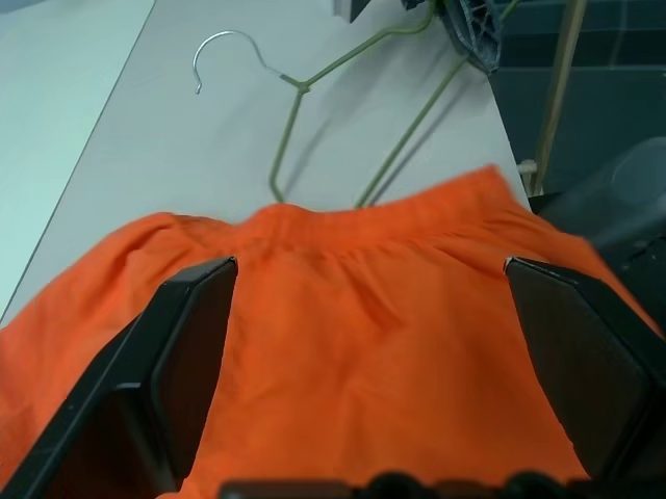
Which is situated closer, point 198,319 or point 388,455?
point 198,319

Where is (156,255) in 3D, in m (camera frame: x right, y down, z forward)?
(-0.109, 0.003, 0.257)

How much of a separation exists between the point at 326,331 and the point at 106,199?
0.25 metres

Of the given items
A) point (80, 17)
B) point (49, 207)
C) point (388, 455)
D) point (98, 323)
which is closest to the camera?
point (388, 455)

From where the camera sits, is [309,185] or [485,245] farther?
[309,185]

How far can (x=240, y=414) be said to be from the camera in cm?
21.1

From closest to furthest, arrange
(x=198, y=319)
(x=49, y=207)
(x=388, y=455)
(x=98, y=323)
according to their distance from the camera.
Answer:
(x=198, y=319) < (x=388, y=455) < (x=98, y=323) < (x=49, y=207)

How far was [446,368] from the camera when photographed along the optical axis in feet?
0.67

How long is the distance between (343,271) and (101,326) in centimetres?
14.9

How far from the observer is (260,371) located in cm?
22.2

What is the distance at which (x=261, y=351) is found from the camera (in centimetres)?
22.7

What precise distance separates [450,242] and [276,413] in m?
0.13

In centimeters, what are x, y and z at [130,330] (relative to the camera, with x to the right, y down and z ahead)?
(-3.3, 1.3, 6.8)

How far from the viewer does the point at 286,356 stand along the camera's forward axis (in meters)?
0.22

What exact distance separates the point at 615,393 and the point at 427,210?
0.616 feet

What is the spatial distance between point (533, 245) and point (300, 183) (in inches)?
6.43

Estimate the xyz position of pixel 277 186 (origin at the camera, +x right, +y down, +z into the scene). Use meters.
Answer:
(-0.040, -0.048, 0.308)

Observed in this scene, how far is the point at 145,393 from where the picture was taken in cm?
6.0

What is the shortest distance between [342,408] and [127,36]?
55.4 centimetres

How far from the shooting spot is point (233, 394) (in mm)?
218

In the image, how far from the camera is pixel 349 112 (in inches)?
13.16

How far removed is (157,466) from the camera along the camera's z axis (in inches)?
2.62

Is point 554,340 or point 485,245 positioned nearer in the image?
point 554,340
